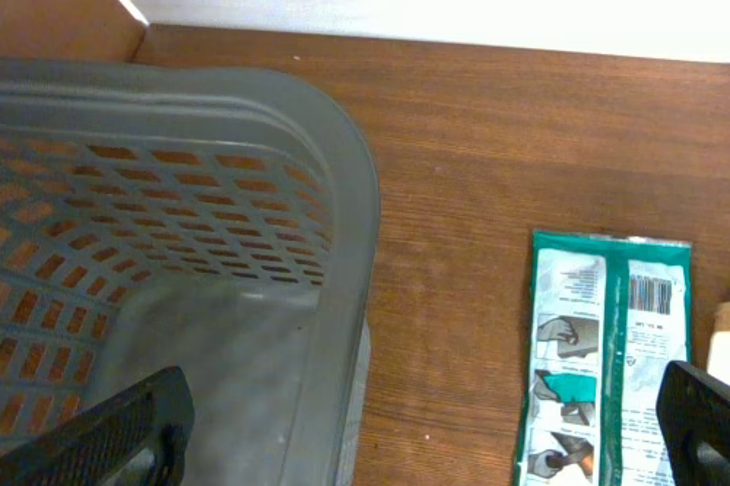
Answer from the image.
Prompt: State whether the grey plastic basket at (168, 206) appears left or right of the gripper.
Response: left

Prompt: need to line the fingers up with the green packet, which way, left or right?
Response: right

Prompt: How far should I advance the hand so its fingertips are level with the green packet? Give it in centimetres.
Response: 28.8

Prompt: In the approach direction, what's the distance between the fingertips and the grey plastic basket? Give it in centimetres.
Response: 20.7

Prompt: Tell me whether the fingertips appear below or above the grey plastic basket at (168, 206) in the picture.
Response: below

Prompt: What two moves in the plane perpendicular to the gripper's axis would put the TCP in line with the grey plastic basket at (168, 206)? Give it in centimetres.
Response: 16.7 to the left, 5.1 down

